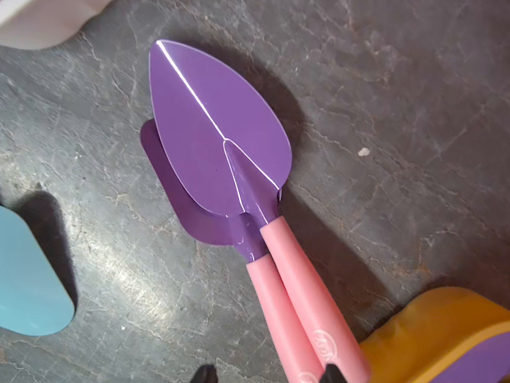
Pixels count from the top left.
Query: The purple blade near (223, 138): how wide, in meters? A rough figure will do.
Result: 0.07 meters.
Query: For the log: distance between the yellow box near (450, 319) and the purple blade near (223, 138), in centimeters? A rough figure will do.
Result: 17 centimeters.
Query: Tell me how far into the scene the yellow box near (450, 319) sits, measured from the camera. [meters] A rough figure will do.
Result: 0.18 meters.
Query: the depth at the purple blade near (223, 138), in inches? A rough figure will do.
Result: 7 inches.
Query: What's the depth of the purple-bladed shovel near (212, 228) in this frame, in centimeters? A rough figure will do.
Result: 20 centimeters.
